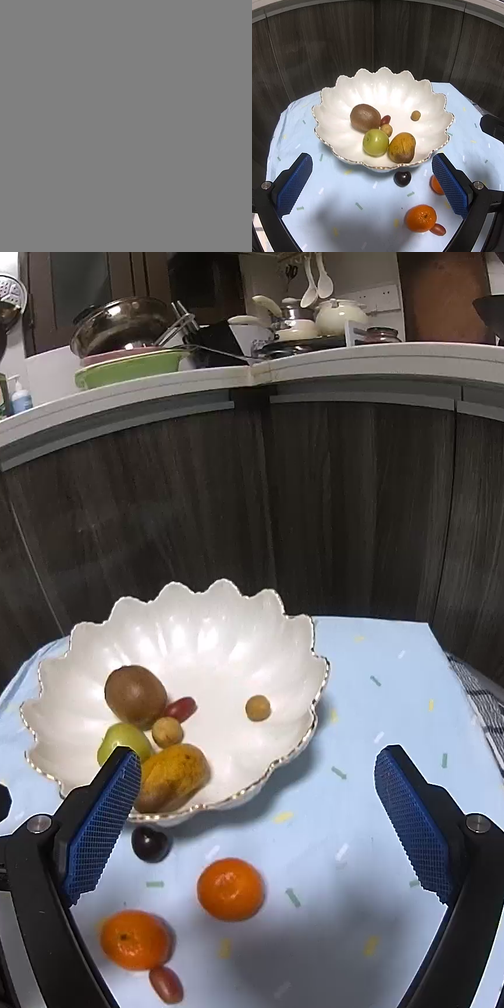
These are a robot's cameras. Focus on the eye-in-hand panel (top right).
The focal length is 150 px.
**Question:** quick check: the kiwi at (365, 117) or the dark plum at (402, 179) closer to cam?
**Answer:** the dark plum

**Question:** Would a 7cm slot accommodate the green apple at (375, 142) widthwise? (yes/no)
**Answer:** yes

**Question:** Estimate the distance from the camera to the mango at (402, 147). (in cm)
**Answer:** 23.8cm

